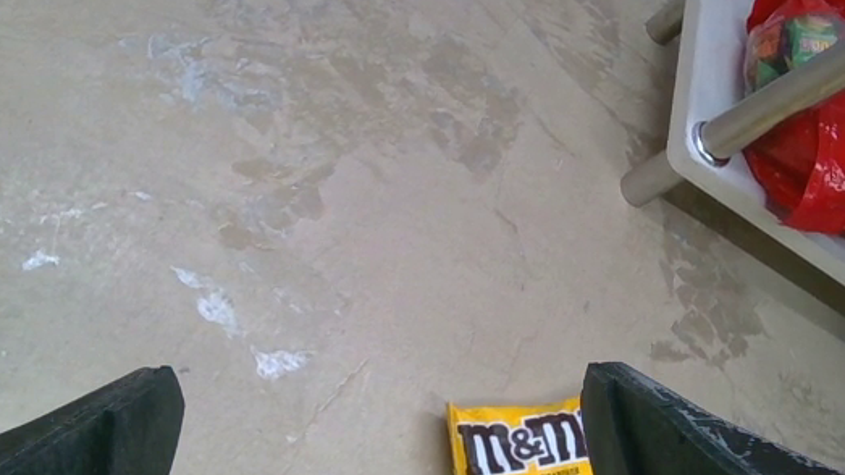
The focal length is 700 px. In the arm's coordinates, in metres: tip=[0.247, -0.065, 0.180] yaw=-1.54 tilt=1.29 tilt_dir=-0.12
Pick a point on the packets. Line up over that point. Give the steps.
Packets: pixel (524, 467)
Spot straight below the gripper: (206, 473)
Offset right in the image ≈ 0.144 m
Offset up in the image ≈ 0.009 m
Image right, in the arm's axes = (cos(yaw), sin(yaw)) = (cos(-1.54), sin(-1.54)) = (0.031, -1.000)
Image up, in the arm's axes = (-sin(yaw), cos(yaw)) = (1.000, 0.031)
Move = offset right × image right + offset up × image up = 0.144 × (0.031, -1.000) + 0.009 × (1.000, 0.031) = (0.013, -0.144) m
Goal = tip + move = (0.247, -0.065) + (0.013, -0.144) = (0.260, -0.209) m
Distance to move = √(0.013² + (-0.144)²) = 0.145 m
Lined up before moving (within 0.02 m)? 0.145 ≥ 0.02, so no
